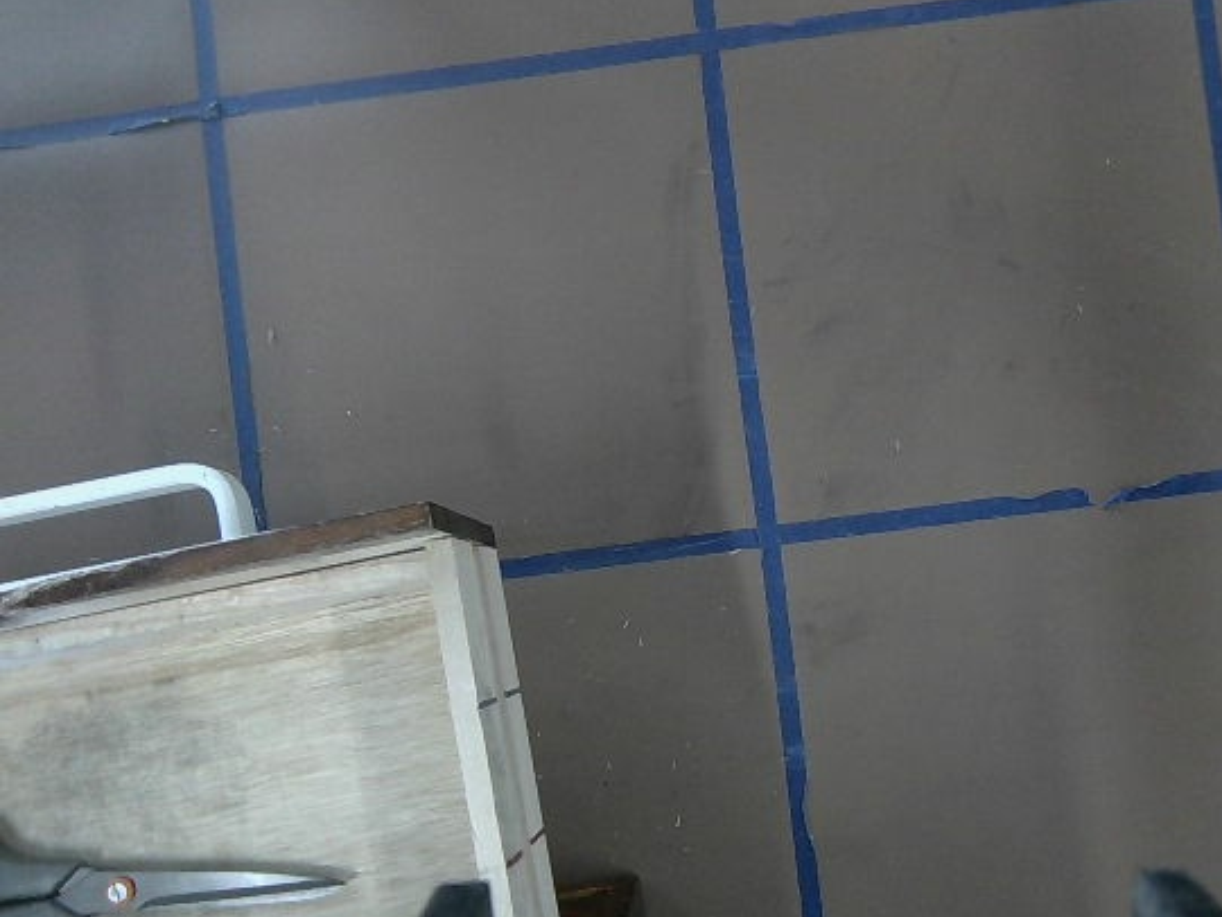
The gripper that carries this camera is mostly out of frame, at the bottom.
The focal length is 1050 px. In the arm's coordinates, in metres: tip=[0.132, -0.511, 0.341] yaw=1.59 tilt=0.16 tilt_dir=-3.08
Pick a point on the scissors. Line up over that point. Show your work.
Scissors: at (48, 893)
Spot straight below the gripper: (767, 687)
Error right in the picture ≈ -0.266 m
Error up in the picture ≈ -0.059 m
Picture right, in the arm's axes = (cos(yaw), sin(yaw)) = (cos(1.59), sin(1.59)) = (-0.019, 1.000)
Picture up, in the arm's axes = (-sin(yaw), cos(yaw)) = (-1.000, -0.019)
Move = error right × picture right + error up × picture up = -0.266 × (-0.019, 1.000) + (-0.059) × (-1.000, -0.019) = (0.064, -0.265) m
Target = tip + move = (0.132, -0.511) + (0.064, -0.265) = (0.196, -0.776) m
Distance to move = √(0.064² + (-0.265)²) = 0.273 m
Already lined up (within 0.02 m)? 0.273 ≥ 0.02, so no
